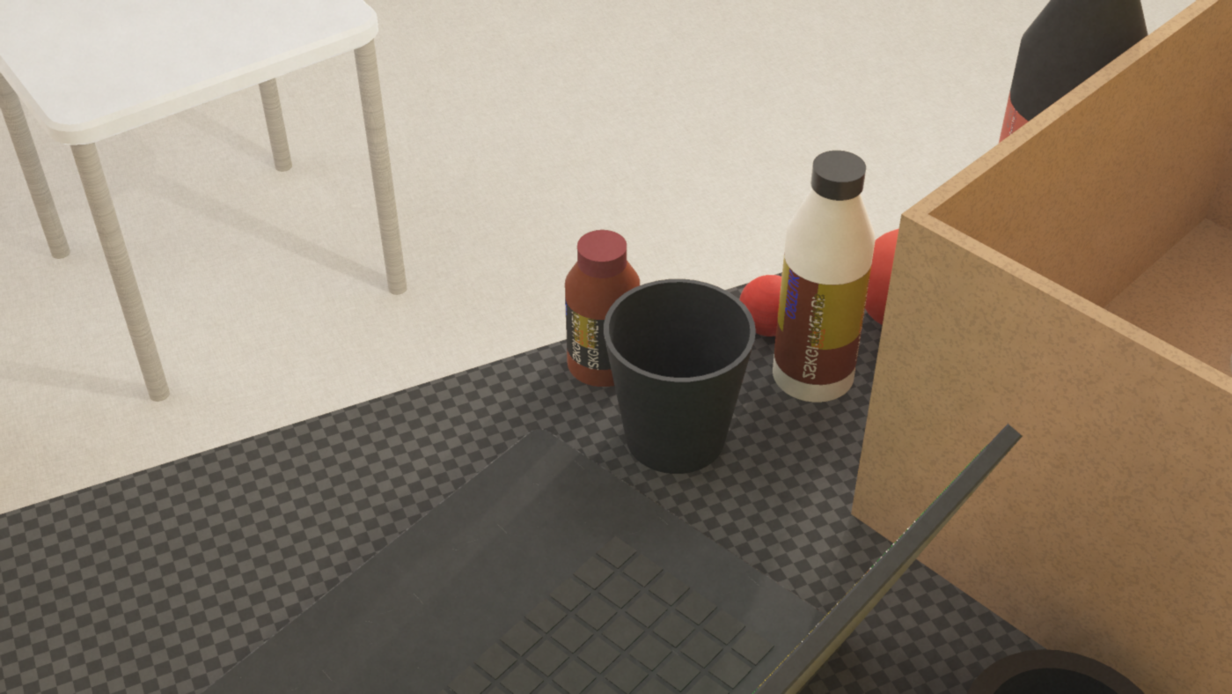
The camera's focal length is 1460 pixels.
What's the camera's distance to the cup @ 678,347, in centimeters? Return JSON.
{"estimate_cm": 88.4}

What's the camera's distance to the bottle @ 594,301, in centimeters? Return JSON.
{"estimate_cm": 87.5}

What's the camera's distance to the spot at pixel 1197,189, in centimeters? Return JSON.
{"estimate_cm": 99.0}

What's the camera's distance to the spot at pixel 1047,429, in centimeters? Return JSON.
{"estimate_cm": 69.5}

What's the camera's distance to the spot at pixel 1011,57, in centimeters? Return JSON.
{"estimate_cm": 265.5}

